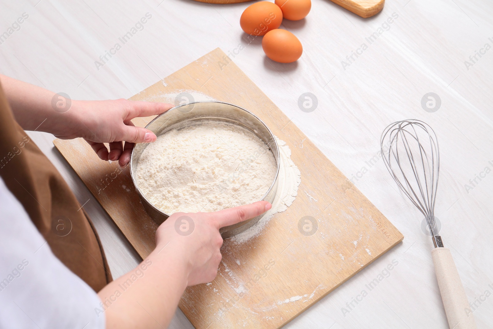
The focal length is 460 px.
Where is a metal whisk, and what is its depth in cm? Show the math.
Pixel: (415, 161)
Edge pixels: (401, 121), (439, 246)
Apparent size = √((439 - 401)² + (246 - 121)²) = 131 px
Actual size ≈ 17.7 cm
Distance = focal length × actual size / apparent size = 460 × 17.7 / 131 = 62.2 cm
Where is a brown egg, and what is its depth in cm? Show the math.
Pixel: (282, 46)
Edge pixels: (262, 38), (301, 53)
Apparent size = √((301 - 262)² + (53 - 38)²) = 42 px
Actual size ≈ 5.9 cm
Distance = focal length × actual size / apparent size = 460 × 5.9 / 42 = 64.6 cm
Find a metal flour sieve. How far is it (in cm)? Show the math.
Pixel: (207, 114)
Edge pixels: (132, 152), (276, 145)
Apparent size = √((276 - 132)² + (152 - 145)²) = 144 px
Actual size ≈ 18.1 cm
Distance = focal length × actual size / apparent size = 460 × 18.1 / 144 = 57.8 cm
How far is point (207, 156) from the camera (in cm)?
55.0
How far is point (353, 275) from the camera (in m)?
0.55
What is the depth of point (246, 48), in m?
0.71
